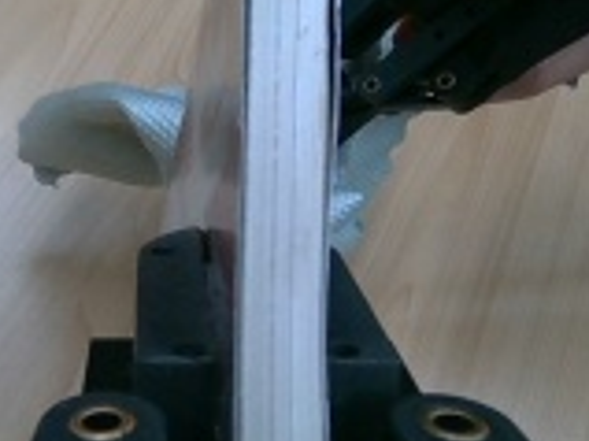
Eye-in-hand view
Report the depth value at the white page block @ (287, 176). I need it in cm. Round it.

7 cm or so.

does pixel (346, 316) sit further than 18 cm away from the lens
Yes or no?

No

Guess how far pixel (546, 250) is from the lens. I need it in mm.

456 mm, roughly.

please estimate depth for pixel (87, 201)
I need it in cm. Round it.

Roughly 38 cm from the viewpoint.

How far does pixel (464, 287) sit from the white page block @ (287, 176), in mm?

Roughly 365 mm in a straight line.

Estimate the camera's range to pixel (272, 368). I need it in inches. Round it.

About 3 in.

